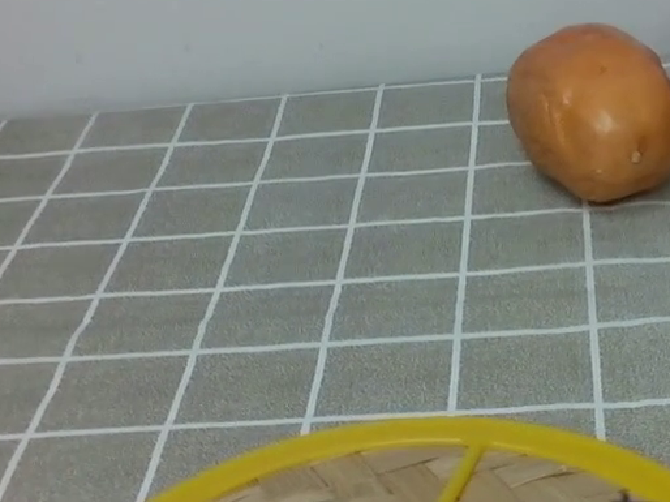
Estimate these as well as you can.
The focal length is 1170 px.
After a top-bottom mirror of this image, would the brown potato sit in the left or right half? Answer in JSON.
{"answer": "right"}
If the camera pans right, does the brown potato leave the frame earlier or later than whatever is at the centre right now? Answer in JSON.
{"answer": "later"}
